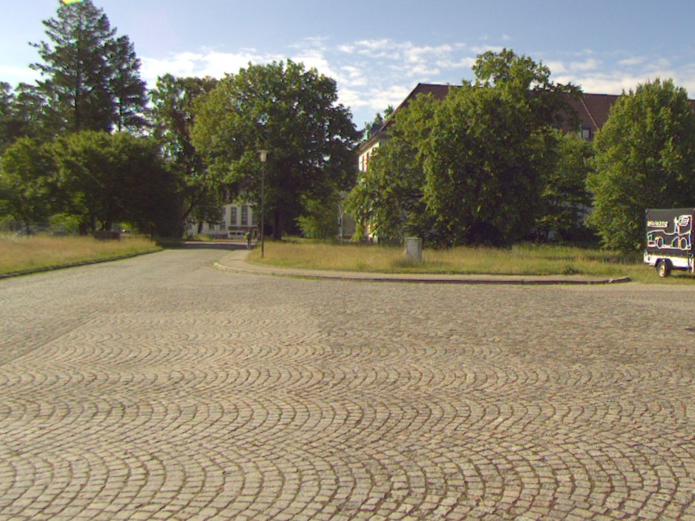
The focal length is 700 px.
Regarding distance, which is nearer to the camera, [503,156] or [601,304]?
[601,304]

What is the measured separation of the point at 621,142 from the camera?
162 ft

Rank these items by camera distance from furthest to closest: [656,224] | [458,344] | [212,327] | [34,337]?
[656,224] > [212,327] > [34,337] > [458,344]

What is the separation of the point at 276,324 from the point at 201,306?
284 centimetres

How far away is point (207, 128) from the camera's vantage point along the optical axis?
74.4 meters

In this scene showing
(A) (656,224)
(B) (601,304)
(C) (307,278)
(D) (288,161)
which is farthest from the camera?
(D) (288,161)

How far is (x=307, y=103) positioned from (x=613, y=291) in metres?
56.7

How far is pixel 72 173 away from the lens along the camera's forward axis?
68173 millimetres

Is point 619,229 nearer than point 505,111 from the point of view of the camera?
No

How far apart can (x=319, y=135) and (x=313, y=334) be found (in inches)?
2480

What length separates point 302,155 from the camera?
6735 cm

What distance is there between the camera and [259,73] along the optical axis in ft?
226

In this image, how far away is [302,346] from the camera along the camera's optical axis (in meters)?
9.07

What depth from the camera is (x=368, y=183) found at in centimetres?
4318

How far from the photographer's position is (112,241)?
4872 centimetres

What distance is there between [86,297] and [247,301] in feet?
11.6

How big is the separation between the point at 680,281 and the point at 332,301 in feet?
38.2

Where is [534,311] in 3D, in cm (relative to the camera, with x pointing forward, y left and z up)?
(1277, -344, -90)

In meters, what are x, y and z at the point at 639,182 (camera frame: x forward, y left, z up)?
(51.24, -21.97, 5.61)

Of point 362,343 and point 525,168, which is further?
point 525,168

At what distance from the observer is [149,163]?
71977mm

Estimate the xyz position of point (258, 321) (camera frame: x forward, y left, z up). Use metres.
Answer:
(11.54, 1.42, -0.93)

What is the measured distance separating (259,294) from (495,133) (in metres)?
28.0
